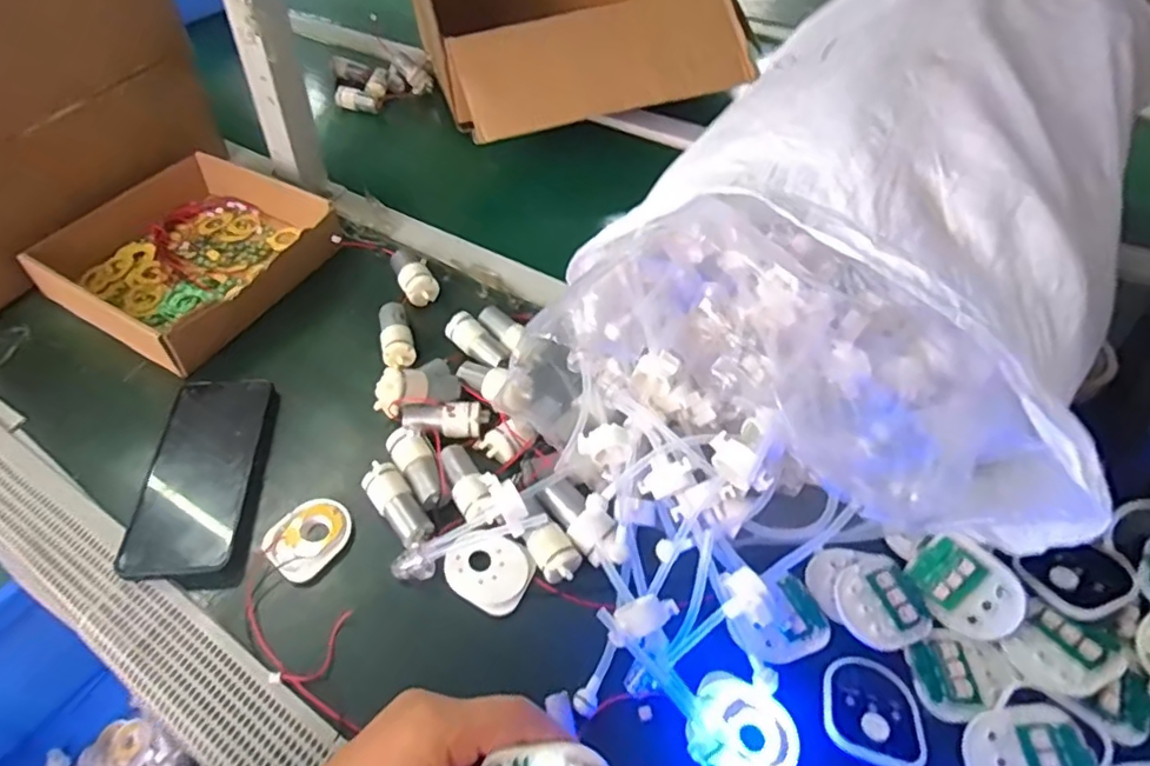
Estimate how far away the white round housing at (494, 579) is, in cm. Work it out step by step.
Edge pixels: (446, 553), (522, 599)
Actual size across the view ~ 5.9 cm
Size in pixels = sqrt((522 - 446)**2 + (599 - 553)**2) = 89 px
Focal length ~ 660 px
Depth = focal length * actual size / size in pixels = 660 * 5.9 / 89 = 43.8 cm
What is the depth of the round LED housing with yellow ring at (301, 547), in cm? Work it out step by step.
Edge pixels: (342, 504), (276, 571)
Actual size across the view ~ 6.5 cm
Size in pixels = sqrt((342 - 276)**2 + (571 - 504)**2) = 94 px
Depth = focal length * actual size / size in pixels = 660 * 6.5 / 94 = 45.6 cm
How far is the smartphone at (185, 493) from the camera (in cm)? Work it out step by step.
Edge pixels: (241, 380), (165, 578)
Actual size across the view ~ 15.7 cm
Size in pixels = sqrt((241 - 165)**2 + (578 - 380)**2) = 212 px
Depth = focal length * actual size / size in pixels = 660 * 15.7 / 212 = 48.9 cm
